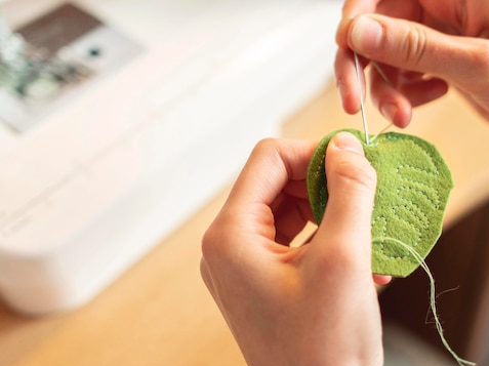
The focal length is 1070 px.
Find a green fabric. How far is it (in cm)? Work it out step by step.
Pixel: (395, 197)
Endpoints: (358, 130), (426, 254)
Span in pixels = √((426 - 358)² + (254 - 130)²) = 141 px
True span ≈ 5.2 cm
Depth = focal length × true span / span in pixels = 1070 × 5.2 / 141 = 39.5 cm
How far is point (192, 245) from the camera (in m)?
0.503
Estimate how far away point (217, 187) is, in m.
0.517
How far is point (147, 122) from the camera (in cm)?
48.2
